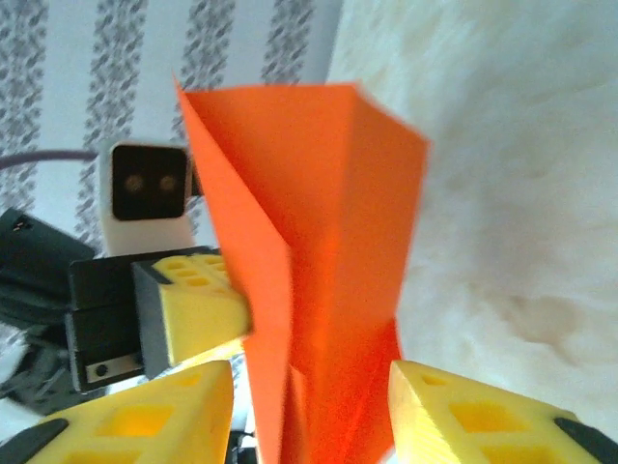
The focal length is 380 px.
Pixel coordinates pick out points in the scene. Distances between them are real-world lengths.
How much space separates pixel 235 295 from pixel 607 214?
6.51 inches

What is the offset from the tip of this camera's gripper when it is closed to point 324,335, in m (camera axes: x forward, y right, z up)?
(0.036, 0.005, 0.001)

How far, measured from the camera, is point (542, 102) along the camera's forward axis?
206mm

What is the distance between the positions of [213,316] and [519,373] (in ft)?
0.518

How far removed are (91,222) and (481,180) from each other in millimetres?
642

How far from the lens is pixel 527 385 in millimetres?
189

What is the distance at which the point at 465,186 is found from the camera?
0.257m

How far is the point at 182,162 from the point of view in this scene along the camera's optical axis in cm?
21.2

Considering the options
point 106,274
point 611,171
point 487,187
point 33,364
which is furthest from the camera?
point 33,364

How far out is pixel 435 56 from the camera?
31.9 centimetres

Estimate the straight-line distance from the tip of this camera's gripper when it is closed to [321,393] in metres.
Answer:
0.046

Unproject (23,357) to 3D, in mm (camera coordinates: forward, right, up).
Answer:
(285, -217, -92)

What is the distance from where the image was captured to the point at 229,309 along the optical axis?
15.5 cm

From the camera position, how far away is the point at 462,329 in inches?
9.47

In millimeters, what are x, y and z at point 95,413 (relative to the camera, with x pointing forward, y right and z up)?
(66, -38, -31)

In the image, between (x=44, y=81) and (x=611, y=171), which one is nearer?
(x=611, y=171)

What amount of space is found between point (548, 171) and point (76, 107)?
682 millimetres

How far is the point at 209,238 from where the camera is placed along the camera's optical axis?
0.711 m

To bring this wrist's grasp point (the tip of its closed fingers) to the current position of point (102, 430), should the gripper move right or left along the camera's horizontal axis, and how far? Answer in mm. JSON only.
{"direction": "left", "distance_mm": 35}

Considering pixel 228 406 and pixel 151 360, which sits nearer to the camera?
pixel 228 406

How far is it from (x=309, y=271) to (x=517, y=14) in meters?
0.225

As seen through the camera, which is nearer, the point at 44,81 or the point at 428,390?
the point at 428,390

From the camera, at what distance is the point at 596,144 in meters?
0.174

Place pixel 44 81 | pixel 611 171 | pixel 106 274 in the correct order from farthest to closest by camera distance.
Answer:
pixel 44 81 > pixel 106 274 > pixel 611 171

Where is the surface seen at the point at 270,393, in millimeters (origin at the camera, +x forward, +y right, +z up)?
(149, -15, -62)

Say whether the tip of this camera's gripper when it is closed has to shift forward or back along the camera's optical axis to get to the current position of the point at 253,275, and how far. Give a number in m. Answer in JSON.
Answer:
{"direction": "forward", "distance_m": 0.052}

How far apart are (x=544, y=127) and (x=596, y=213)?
2.34 inches
